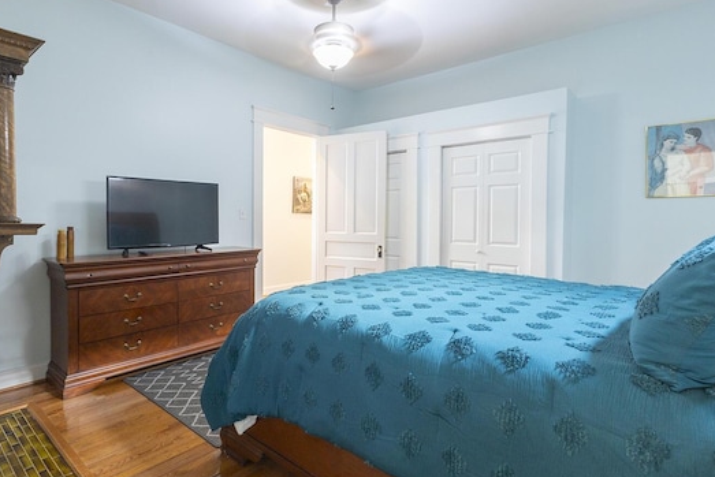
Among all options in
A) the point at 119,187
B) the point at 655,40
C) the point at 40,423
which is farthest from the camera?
the point at 655,40

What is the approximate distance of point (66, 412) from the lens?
7.47 feet

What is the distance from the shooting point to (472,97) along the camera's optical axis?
170 inches

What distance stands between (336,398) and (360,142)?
344cm

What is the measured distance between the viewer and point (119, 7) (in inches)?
117

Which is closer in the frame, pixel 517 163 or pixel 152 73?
pixel 152 73

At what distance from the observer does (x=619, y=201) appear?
355cm

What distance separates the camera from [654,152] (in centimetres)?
338

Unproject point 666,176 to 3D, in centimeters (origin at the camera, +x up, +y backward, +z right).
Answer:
(49, -335, 244)

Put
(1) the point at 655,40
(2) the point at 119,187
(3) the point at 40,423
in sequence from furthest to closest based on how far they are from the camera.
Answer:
(1) the point at 655,40, (2) the point at 119,187, (3) the point at 40,423

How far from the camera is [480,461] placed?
1.17 metres

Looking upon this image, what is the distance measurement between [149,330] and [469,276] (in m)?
2.30

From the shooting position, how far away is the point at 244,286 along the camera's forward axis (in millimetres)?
3478

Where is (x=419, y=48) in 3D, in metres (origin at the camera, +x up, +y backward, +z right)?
(1.83, -3.85, 0.58)

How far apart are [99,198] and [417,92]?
350 centimetres

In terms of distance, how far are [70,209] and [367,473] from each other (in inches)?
108

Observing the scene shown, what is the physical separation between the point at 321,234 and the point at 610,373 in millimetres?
3870

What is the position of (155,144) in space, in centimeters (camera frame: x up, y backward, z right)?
(80, -325, -171)

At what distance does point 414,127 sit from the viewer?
4.34 m

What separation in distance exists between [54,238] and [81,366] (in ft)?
3.07

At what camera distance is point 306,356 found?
1.56m

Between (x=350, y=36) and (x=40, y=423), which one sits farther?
(x=350, y=36)

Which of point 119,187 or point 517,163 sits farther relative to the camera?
point 517,163
